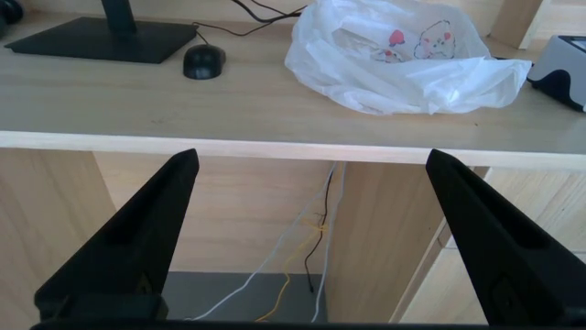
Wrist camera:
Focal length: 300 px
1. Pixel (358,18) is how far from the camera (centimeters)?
approximately 51.5 centimeters
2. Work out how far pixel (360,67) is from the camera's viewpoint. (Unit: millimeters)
approximately 312 millimeters
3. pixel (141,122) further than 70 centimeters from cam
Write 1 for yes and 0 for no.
0
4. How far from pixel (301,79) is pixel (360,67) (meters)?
approximately 0.085 meters
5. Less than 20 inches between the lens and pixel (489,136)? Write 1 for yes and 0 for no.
1
